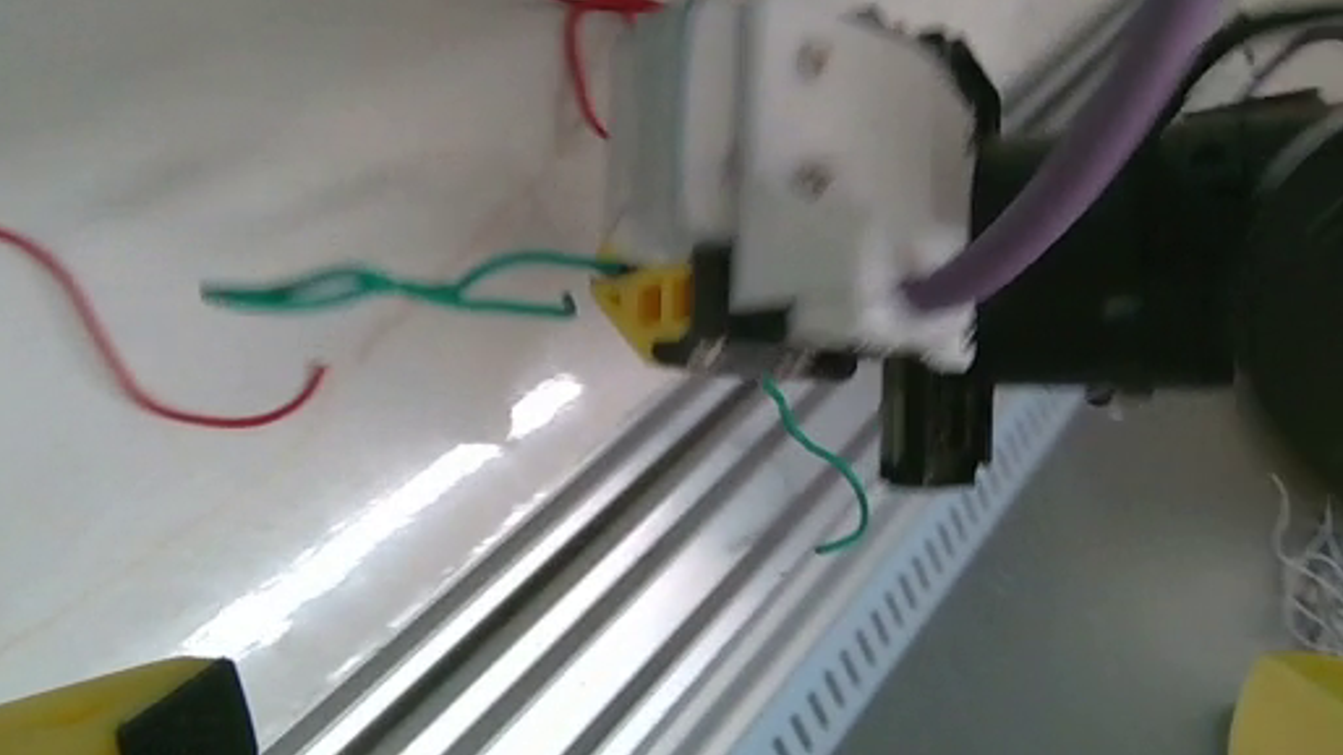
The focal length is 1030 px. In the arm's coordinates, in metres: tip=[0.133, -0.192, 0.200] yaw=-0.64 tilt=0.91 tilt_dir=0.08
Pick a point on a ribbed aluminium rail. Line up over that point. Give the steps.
Ribbed aluminium rail: pixel (591, 562)
Going straight down, the gripper lands at: (159, 546)
Error right in the picture ~ 0.122 m
Error up in the picture ~ -0.015 m
Picture right, in the arm's axes = (cos(yaw), sin(yaw)) = (cos(-0.64), sin(-0.64)) = (0.802, -0.597)
Picture up, in the arm's axes = (-sin(yaw), cos(yaw)) = (0.597, 0.802)
Move = error right * picture right + error up * picture up = 0.122 * (0.802, -0.597) + (-0.015) * (0.597, 0.802) = (0.089, -0.085) m
New position = tip + move = (0.133, -0.192) + (0.089, -0.085) = (0.222, -0.277) m
Length of the move = sqrt(0.089**2 + (-0.085)**2) = 0.123 m
Lined up to begin with (within 0.02 m)? 0.123 >= 0.02, so no
